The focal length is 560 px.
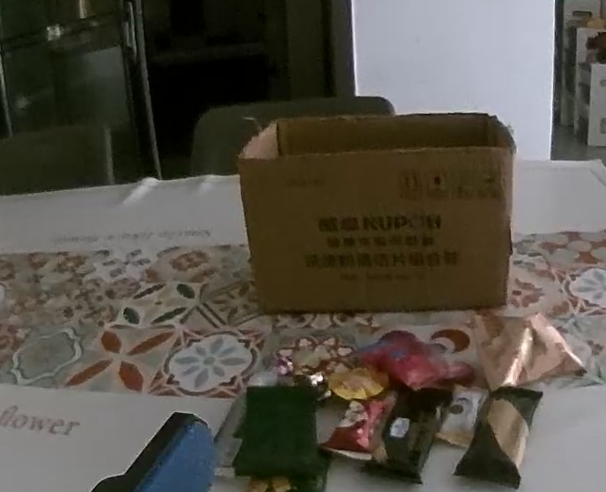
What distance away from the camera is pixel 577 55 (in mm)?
3482

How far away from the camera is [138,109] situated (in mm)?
1873

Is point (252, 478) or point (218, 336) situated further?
point (218, 336)

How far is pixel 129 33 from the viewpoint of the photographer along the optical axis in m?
1.759

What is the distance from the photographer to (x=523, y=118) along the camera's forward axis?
1.571m

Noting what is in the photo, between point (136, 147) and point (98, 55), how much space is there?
36.6 cm

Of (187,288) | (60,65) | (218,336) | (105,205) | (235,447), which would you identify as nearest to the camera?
(235,447)

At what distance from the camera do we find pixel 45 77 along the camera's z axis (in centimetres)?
190.5

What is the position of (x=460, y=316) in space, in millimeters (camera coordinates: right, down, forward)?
(139, 63, 481)

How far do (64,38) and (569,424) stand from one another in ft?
6.680

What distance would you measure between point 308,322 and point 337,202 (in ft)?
0.384

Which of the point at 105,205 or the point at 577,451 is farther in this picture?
the point at 105,205

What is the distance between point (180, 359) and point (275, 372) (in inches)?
3.86

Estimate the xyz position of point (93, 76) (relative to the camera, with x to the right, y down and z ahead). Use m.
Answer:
(-0.782, -0.591, 1.869)

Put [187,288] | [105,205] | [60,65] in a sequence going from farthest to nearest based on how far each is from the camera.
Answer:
[60,65]
[105,205]
[187,288]

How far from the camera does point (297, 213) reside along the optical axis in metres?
0.473

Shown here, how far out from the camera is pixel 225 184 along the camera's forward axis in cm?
93.0

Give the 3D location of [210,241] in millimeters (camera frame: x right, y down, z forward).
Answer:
(-119, -6, 716)

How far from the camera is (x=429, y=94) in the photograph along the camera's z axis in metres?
1.586

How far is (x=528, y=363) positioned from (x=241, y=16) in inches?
66.02

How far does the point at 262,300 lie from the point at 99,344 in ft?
0.553

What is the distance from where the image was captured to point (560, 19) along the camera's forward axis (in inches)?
142.67

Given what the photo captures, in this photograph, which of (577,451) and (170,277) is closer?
(577,451)
